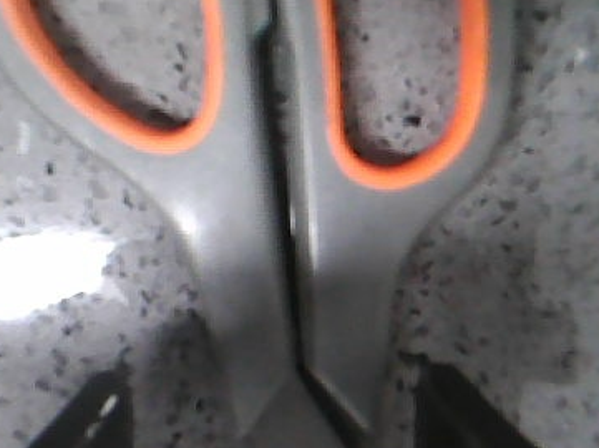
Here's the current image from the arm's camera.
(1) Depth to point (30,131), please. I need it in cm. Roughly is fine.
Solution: 13 cm
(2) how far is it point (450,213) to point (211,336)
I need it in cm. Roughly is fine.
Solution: 4 cm
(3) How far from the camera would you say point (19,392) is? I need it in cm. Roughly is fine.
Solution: 14 cm
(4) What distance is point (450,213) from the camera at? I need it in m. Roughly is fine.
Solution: 0.14 m
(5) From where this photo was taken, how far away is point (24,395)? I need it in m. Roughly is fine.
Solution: 0.14 m
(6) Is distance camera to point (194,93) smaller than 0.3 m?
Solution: Yes
